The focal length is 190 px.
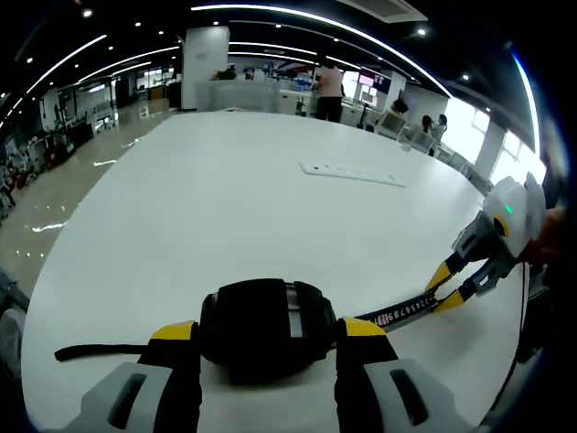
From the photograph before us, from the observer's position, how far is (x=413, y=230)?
304 mm

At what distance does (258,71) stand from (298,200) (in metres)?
5.93

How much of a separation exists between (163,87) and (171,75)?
0.42m

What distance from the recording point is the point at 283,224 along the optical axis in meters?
0.25

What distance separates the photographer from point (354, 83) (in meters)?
3.27

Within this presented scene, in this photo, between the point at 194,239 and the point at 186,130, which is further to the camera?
the point at 186,130

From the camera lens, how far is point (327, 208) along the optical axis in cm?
29.5

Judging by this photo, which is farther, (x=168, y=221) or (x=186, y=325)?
(x=168, y=221)

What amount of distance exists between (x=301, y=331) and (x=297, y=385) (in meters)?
0.09

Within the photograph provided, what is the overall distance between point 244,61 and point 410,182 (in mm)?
6243

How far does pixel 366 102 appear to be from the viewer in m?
3.08

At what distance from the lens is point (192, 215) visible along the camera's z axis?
0.23 m

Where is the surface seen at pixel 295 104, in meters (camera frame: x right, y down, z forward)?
(0.143, -1.807, 2.768)

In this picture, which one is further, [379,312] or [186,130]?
[186,130]

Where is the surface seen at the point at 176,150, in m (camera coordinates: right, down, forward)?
(-0.255, -0.156, 0.375)

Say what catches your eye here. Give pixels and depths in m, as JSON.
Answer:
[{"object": "black tape measure case", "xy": [267, 326], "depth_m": 0.074}]

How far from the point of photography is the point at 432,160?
970 millimetres

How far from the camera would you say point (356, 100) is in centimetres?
325.0
